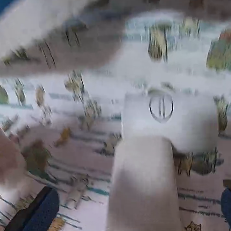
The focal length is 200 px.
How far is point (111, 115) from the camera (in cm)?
32.6
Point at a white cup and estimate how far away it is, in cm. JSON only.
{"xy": [169, 120], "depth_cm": 21.7}
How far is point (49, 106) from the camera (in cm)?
35.9
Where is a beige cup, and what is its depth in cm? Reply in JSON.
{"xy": [143, 188], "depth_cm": 17.5}
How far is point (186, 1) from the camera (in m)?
0.247
